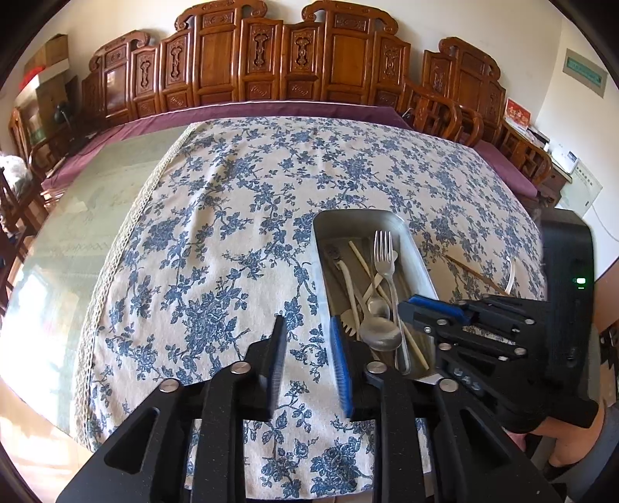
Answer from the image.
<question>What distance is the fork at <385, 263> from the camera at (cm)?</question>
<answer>Roughly 29 cm.</answer>
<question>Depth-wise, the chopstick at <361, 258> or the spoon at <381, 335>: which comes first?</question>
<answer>Looks like the spoon.</answer>
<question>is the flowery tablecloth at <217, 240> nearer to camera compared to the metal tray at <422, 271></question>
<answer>no</answer>
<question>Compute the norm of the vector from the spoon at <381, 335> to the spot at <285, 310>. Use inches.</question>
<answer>Just about 4 in.</answer>
